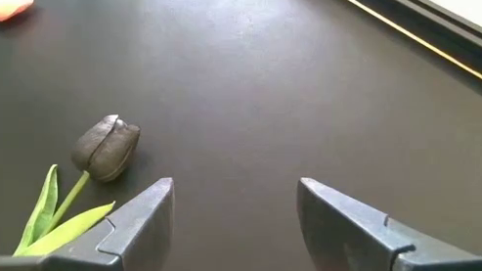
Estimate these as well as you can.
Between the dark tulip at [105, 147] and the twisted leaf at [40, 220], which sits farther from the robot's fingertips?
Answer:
the twisted leaf
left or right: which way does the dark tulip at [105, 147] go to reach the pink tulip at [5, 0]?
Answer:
left
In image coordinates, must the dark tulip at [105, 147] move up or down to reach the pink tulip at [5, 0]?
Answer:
up
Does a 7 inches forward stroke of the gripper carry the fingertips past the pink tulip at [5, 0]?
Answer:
no
